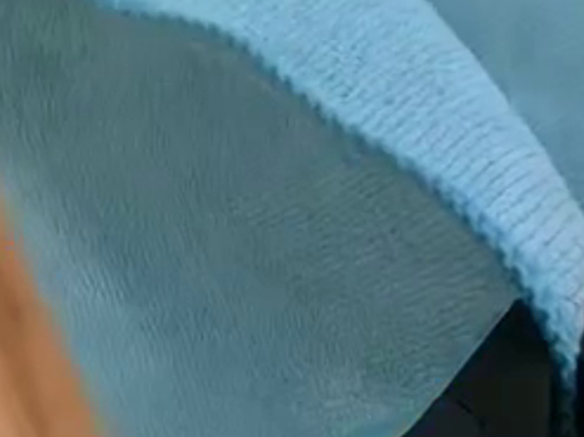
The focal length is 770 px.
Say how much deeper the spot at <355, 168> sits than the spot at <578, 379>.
~9.6 cm
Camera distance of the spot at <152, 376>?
~21.1 cm
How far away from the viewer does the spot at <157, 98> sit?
~20.2 cm
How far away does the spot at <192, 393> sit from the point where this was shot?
~20.5 cm
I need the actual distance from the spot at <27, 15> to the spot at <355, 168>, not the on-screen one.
~10.0 cm
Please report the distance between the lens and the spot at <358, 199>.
~17.7 cm
